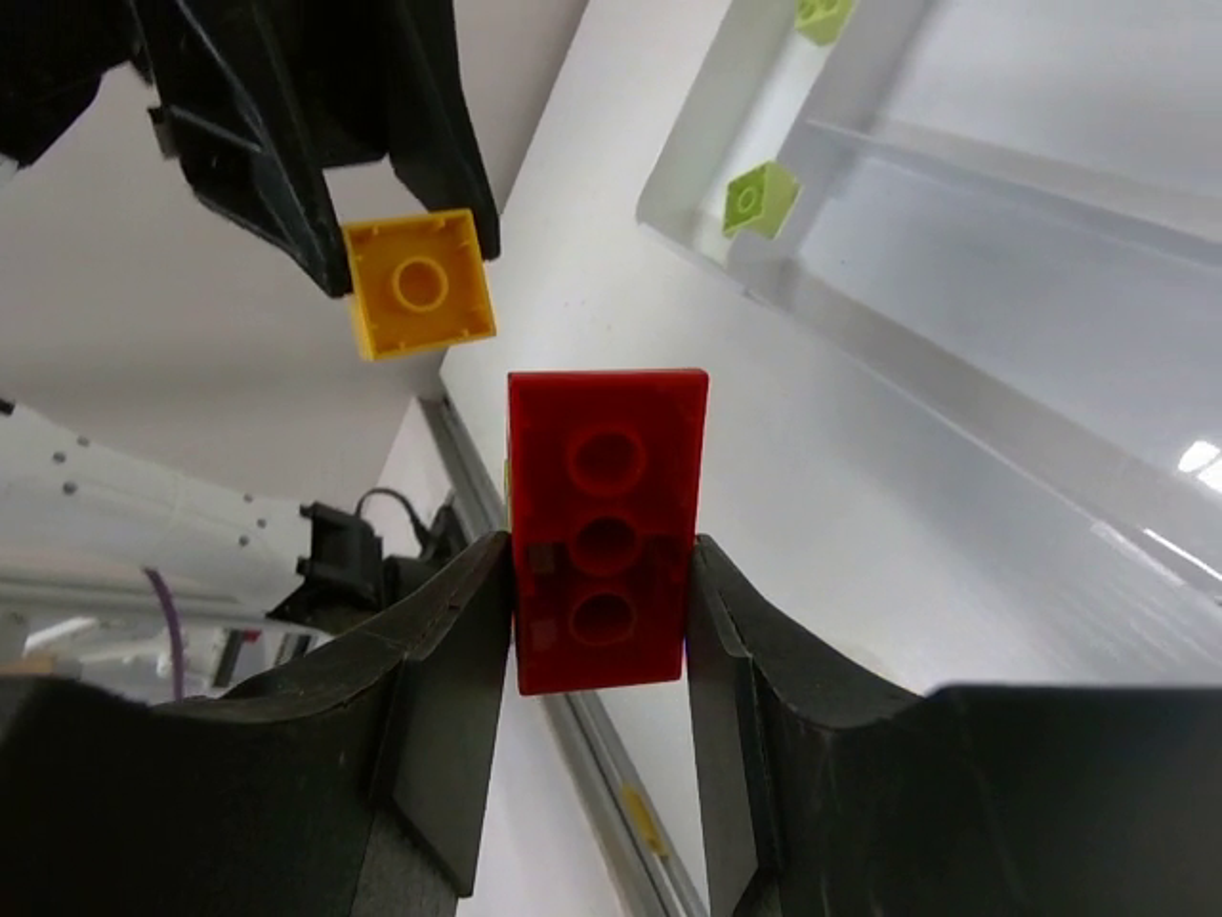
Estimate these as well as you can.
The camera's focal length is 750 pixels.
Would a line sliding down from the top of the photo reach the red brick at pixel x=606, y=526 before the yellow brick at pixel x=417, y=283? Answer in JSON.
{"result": "no"}

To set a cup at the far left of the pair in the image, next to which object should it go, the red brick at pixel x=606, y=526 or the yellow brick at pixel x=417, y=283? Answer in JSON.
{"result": "the yellow brick"}

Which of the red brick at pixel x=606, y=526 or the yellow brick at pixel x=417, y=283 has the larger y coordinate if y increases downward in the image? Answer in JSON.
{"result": "the red brick"}

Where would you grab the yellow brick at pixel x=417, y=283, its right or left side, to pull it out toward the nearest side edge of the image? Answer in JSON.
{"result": "left"}

